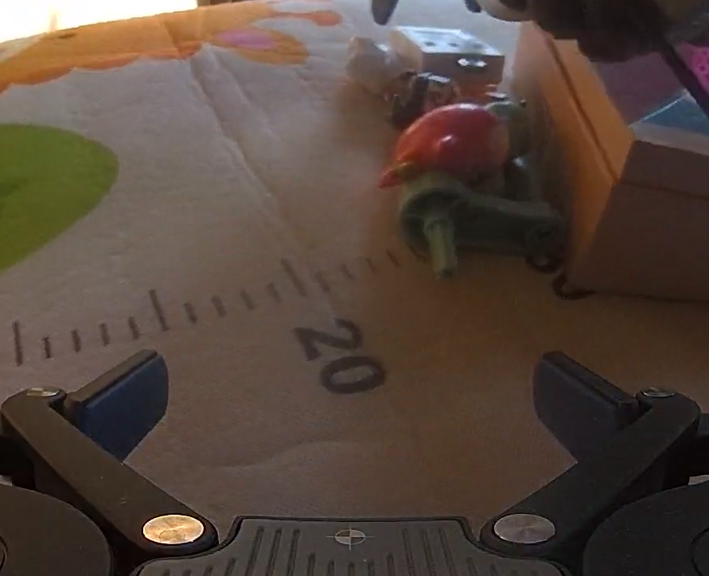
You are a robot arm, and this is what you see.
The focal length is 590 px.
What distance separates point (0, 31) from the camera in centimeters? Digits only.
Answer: 67.0
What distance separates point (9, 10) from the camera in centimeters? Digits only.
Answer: 66.0
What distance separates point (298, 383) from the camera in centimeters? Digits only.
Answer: 18.6
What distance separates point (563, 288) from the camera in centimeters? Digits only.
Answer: 22.7
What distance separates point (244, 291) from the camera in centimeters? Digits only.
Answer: 21.0
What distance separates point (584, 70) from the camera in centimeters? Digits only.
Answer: 22.0
